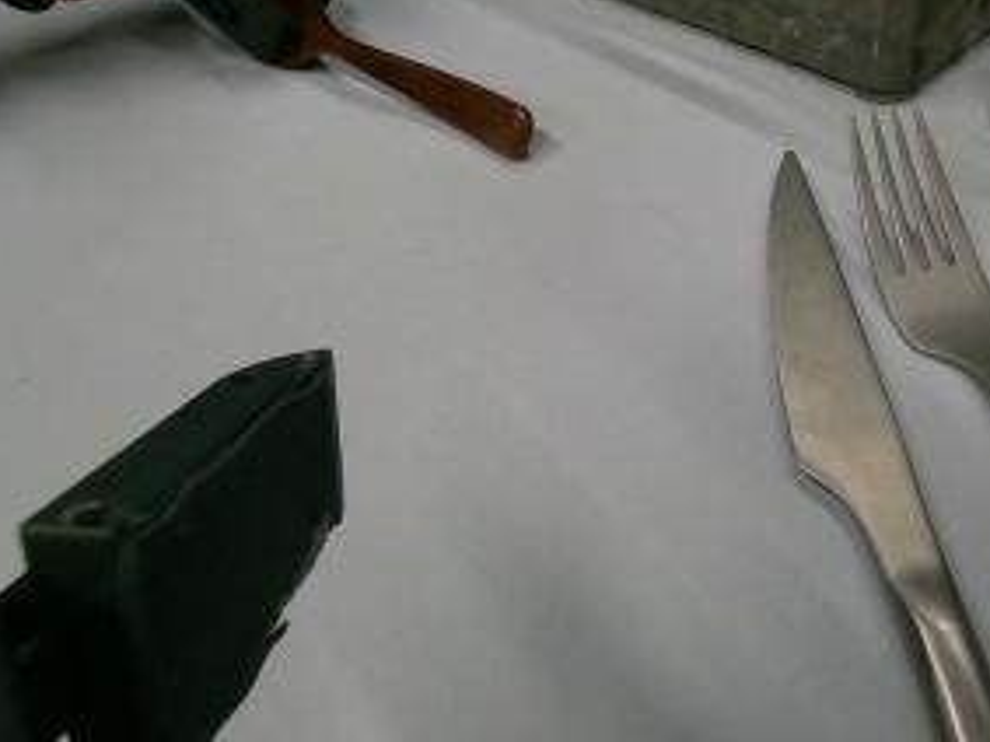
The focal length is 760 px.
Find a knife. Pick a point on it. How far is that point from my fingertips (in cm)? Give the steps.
Where the fingertips would meet: at (671, 366), depth: about 11.2 cm
Knife: at (841, 418), depth: about 15.5 cm
Forward = object depth - fingertip depth = 15.5 - 11.2 = 4.3 cm
Right of the fingertips: about 3.8 cm
Down from the fingertips: about 1.3 cm
Total distance = sqrt(forward^2 + right^2 + down^2) = sqrt(4.3^2 + 3.8^2 + 1.3^2) = 5.9 cm
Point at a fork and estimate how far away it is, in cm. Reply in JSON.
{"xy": [942, 309], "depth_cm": 17.4}
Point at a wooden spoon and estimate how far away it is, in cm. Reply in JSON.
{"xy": [495, 120], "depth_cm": 23.8}
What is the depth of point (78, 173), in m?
0.279
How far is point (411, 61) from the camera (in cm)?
27.2
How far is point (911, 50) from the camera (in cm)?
22.1
